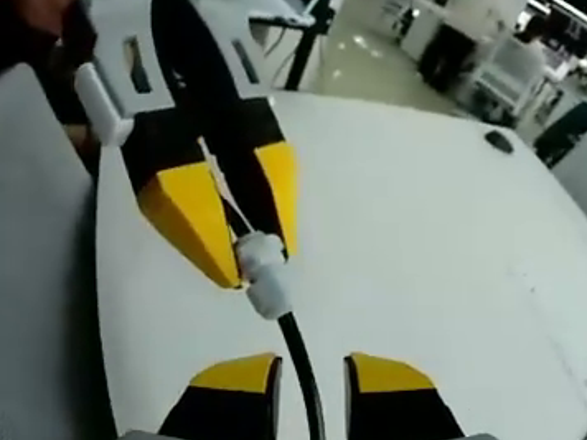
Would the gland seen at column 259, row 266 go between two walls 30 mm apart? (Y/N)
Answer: Y.
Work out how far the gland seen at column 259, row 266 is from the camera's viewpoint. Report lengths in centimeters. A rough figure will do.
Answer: Approximately 12 cm.
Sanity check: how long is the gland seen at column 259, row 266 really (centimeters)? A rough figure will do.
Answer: Approximately 3 cm.
